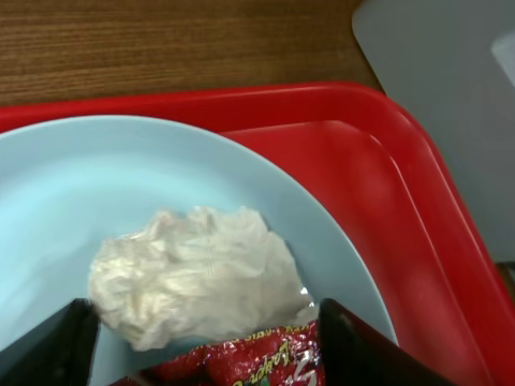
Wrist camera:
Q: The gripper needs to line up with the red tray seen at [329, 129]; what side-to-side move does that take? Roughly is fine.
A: Right 6 cm.
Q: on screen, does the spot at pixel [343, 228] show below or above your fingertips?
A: Above.
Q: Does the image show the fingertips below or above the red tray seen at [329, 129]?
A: Below.
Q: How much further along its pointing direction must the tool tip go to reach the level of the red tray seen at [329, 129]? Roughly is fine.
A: Roughly 11 cm.
